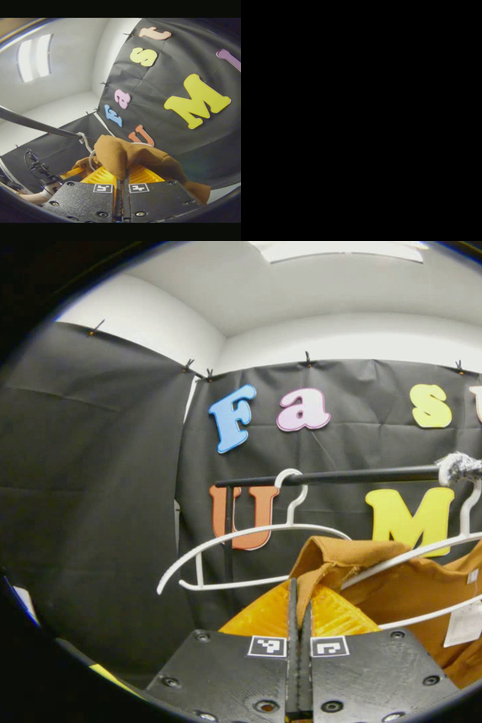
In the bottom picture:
Estimate the distance from the camera to the black rail at x=382, y=474. Report lengths in inches.
7.4 inches
What's the z-distance of the point at x=300, y=352 from the camera in inches?
48.5 inches
What depth does the camera see the brown garment at x=443, y=589 at in inches?
4.0 inches
Between the black rail at x=382, y=474 and the brown garment at x=443, y=589, what's the distance in inches?
5.9 inches
Taking depth into account, what's the distance between the point at x=465, y=590 and the point at x=400, y=430 in inches?
28.5 inches
Compute the depth of the point at x=475, y=526 in camera coordinates. Report lengths in inches.
15.5 inches
